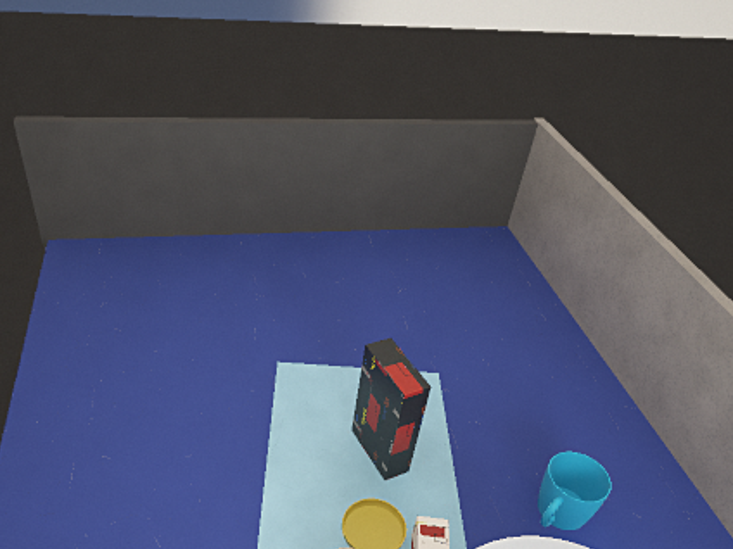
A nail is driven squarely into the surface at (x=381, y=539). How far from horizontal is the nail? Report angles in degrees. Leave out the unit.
90
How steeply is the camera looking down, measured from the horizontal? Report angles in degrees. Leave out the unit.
35
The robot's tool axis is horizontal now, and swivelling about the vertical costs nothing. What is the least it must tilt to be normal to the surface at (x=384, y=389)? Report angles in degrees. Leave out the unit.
0
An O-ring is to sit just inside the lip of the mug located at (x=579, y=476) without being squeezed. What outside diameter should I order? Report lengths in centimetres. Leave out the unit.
7
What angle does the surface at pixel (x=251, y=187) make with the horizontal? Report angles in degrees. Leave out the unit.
90
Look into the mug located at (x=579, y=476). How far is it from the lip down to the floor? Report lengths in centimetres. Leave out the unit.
6
